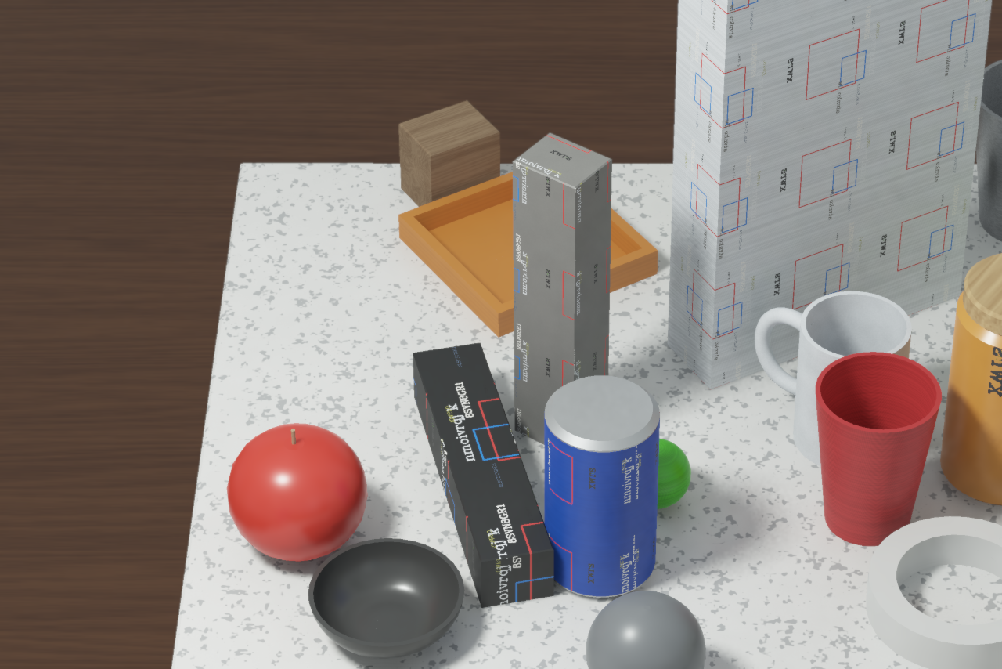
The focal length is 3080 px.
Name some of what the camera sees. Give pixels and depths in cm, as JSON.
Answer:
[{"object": "bowl", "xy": [386, 597], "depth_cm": 180.9}, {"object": "box", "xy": [483, 476], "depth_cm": 184.0}]

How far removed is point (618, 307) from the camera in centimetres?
202.7

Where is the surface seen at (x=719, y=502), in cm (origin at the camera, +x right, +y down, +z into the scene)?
(13.3, 10.2, 187.7)

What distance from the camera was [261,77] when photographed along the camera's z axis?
3439mm

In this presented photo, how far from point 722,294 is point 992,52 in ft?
5.354

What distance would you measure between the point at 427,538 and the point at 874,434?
10.98 inches

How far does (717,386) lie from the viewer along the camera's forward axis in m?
1.961

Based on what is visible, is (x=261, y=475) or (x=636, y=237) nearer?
(x=261, y=475)

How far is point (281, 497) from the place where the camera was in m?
1.790

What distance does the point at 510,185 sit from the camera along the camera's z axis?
6.912 ft

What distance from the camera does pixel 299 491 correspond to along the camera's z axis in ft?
5.872

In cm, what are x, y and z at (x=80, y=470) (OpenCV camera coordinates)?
(-40.0, 12.9, 292.7)

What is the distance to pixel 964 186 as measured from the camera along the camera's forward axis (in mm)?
1972

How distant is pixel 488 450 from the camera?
1859mm

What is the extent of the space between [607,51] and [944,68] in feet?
5.217

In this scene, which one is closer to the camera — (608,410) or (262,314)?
(608,410)

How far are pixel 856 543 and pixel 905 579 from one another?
40 millimetres
